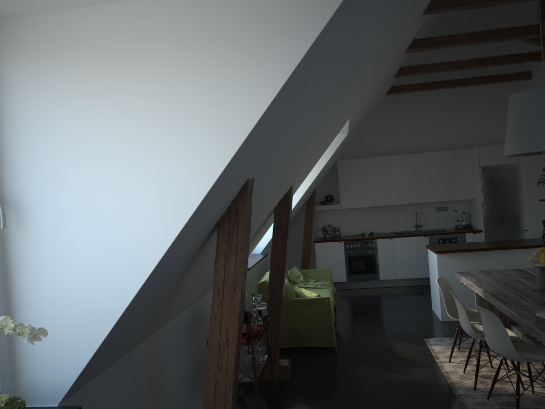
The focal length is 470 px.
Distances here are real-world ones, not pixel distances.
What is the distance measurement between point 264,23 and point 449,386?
359cm

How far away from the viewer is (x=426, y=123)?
896cm

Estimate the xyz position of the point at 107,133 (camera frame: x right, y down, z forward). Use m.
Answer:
(-0.67, -0.29, 1.93)

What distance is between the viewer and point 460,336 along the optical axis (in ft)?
16.0

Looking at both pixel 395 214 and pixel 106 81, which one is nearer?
pixel 106 81

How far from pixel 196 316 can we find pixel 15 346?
6.33 feet

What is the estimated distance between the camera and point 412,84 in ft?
28.1

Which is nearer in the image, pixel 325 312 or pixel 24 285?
pixel 24 285

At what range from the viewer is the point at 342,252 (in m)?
8.51

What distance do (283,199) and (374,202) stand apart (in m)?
4.55

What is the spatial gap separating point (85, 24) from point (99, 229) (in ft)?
2.75

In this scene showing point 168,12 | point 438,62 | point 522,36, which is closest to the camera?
point 168,12

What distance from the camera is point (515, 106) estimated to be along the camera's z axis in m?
3.90

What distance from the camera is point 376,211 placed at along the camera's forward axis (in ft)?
30.0

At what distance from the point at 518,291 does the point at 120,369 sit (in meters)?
3.33

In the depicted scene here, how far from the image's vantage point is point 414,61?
353 inches

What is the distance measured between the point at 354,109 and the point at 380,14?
2.51 metres

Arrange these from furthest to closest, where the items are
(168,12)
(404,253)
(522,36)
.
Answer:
(404,253)
(522,36)
(168,12)

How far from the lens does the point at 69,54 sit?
1.94m

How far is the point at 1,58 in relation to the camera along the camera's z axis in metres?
1.99

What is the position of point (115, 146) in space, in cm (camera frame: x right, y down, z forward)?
(-64, -24, 192)

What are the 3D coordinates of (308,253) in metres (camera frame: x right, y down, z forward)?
(0.67, 0.90, 8.72)

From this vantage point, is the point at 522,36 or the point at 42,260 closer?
the point at 42,260
